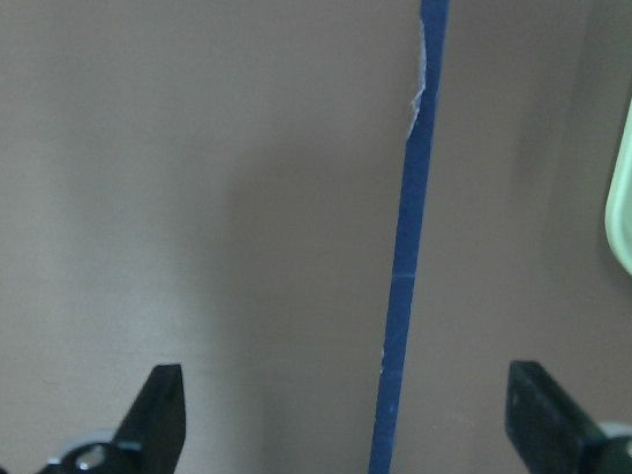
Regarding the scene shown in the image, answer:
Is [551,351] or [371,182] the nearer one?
[371,182]

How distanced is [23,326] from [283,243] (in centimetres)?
11.6

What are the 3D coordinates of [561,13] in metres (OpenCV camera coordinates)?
(0.086, -0.079, 0.192)

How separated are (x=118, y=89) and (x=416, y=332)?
0.152 metres

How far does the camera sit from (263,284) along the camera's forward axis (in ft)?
0.725

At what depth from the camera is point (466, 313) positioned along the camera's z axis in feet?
0.741

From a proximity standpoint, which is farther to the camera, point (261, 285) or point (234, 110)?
point (261, 285)

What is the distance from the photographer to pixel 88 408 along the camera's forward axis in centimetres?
23.7

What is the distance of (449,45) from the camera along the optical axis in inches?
7.67

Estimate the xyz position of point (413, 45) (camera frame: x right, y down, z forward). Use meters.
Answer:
(0.035, -0.068, 0.195)

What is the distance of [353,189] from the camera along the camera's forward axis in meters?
0.210

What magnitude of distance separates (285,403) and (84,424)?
9.2 cm

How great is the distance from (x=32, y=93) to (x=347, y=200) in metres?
0.124

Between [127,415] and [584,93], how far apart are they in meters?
0.187

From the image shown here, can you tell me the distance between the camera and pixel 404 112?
0.661 ft

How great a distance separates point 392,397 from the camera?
23.7 centimetres

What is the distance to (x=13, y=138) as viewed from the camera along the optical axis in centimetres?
20.2

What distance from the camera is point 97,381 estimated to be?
0.764 feet

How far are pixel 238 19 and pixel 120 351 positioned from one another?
143 millimetres

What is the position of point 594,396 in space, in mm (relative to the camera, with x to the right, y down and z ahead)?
(123, 70, 238)

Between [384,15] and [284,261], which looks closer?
[384,15]
